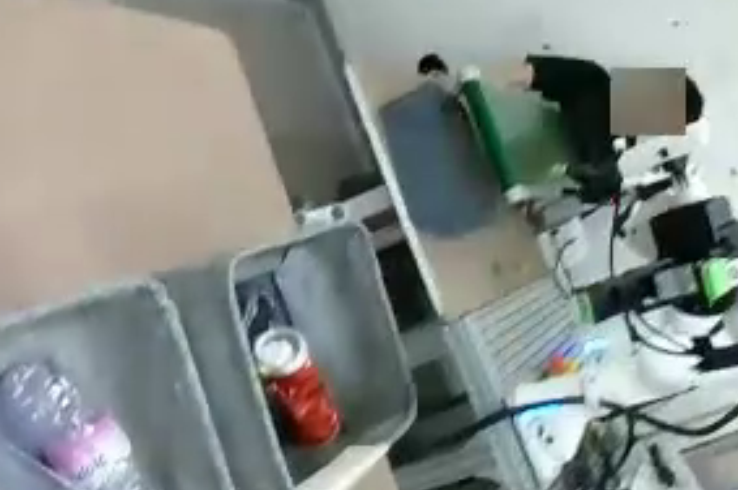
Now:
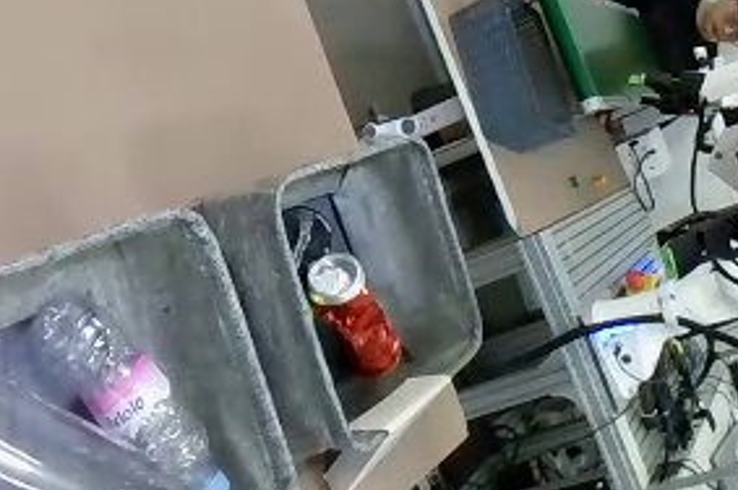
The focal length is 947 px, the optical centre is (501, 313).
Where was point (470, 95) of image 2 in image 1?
[398, 183]
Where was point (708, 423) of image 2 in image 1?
out of view
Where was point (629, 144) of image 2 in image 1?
[550, 233]
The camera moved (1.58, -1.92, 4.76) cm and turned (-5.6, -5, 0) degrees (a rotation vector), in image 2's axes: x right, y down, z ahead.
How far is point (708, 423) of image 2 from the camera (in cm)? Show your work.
Match in image 1: out of view, so can't triangulate
Estimated depth ~ 231.3 cm
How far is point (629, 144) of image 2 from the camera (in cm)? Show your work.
Match in image 1: (550, 233)
Lens distortion: small
Corrected for the turn = (550, 233) rotated by (5.6, 5, 0) degrees = (635, 138)
Shift in x = 635 - 629 = 6 px, too small to triangulate
Estimated depth ~ 260.1 cm
